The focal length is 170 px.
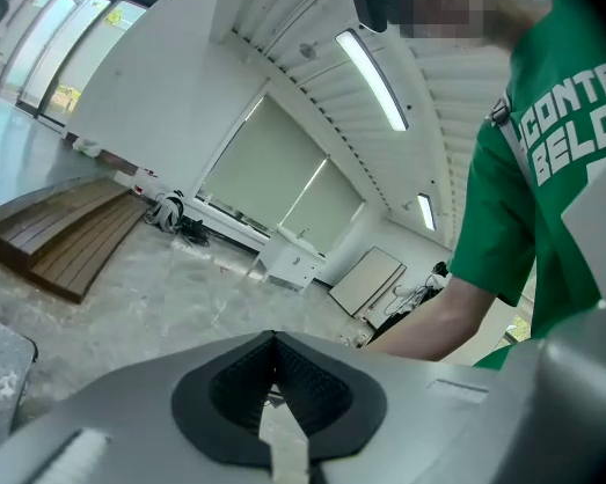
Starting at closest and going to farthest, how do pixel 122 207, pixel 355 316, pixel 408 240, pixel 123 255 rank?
1. pixel 123 255
2. pixel 122 207
3. pixel 355 316
4. pixel 408 240

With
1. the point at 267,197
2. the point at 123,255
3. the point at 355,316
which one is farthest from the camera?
the point at 355,316

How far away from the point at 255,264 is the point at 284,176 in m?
1.767

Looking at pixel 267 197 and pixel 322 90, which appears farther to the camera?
pixel 267 197

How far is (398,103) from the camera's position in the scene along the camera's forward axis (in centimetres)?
146.0

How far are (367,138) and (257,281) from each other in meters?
3.017

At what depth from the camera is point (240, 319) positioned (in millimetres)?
1464

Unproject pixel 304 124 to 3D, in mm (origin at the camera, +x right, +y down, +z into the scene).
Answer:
(75, -2136, 2900)

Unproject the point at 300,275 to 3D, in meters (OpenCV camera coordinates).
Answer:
(-0.034, 0.575, 3.043)

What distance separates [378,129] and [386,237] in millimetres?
3199

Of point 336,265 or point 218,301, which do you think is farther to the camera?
point 336,265

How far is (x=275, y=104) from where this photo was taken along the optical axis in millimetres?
2567

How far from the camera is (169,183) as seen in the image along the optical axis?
2164 millimetres

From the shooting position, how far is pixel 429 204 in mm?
2679

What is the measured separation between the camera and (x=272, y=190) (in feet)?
10.781

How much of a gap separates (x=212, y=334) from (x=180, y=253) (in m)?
1.087

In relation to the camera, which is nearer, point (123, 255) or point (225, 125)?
point (123, 255)

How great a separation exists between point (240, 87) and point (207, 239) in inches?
96.93

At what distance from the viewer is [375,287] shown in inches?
162.67

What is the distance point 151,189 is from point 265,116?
7.141ft

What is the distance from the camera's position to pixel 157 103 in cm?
157.4

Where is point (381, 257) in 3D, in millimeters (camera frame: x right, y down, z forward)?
(2089, 402, 4562)

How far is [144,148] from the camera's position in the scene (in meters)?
1.743
